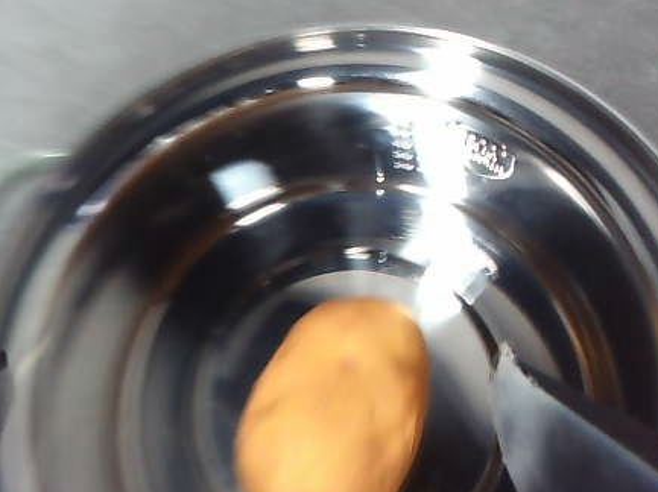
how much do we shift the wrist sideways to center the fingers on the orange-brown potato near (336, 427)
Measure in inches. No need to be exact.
1 in to the right

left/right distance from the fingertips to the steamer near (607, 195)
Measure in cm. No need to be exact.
11 cm to the right

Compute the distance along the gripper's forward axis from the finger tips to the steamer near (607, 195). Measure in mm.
81 mm

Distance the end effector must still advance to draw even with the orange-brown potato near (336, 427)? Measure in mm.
73 mm

